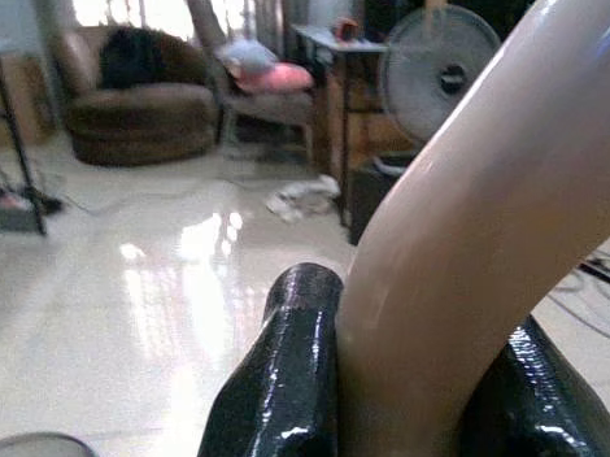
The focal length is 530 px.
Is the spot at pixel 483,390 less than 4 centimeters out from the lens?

nope

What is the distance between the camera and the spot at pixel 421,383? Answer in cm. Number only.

6.3

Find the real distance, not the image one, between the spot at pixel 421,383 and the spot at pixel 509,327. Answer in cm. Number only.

1.3

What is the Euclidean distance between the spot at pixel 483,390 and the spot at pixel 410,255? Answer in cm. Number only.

2.0

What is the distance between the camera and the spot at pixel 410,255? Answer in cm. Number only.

6.0

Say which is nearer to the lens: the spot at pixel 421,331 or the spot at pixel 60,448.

spot at pixel 421,331

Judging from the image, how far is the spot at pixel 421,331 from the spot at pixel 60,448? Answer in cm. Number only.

82.7

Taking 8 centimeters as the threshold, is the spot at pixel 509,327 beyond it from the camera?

nope

